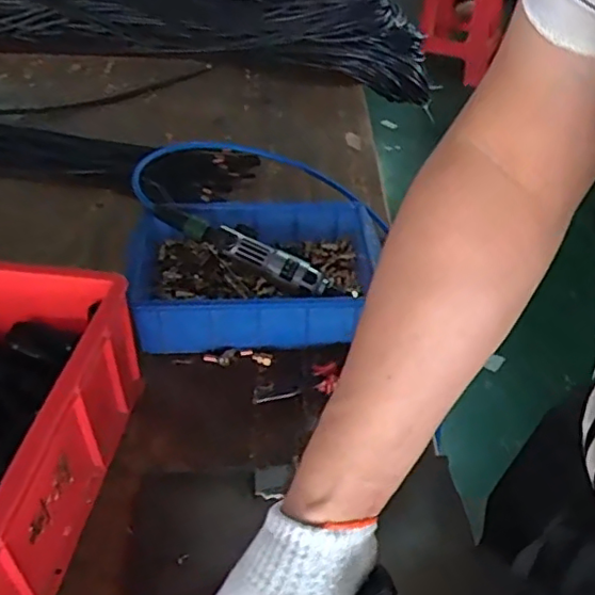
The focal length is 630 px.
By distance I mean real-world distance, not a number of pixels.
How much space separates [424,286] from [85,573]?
15.64 inches

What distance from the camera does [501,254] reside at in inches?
13.97

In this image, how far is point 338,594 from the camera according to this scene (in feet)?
1.108

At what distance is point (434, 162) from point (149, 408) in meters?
0.422

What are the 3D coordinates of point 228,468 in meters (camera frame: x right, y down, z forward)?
(-0.066, 0.165, 0.611)

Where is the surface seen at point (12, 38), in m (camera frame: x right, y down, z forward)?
(-0.560, -0.508, 1.278)

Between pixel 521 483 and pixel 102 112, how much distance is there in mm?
947

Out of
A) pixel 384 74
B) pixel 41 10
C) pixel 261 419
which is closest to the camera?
pixel 261 419

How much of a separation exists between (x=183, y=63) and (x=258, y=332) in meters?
0.808

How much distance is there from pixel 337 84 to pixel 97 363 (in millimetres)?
946

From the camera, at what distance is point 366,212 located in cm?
84.1

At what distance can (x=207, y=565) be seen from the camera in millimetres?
529

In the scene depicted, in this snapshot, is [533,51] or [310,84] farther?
[310,84]

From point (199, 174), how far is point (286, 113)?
12.59 inches

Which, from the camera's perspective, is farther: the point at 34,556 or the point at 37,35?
the point at 37,35

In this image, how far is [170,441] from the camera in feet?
2.096

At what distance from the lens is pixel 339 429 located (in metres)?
0.357

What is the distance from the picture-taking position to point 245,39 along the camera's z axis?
134.3 cm

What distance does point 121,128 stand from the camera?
1.180m

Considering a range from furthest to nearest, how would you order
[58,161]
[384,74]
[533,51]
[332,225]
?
[384,74], [58,161], [332,225], [533,51]

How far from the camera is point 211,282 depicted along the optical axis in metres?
0.795

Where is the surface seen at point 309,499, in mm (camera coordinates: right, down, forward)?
(7, 111, 346)

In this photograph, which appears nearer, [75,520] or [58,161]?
[75,520]
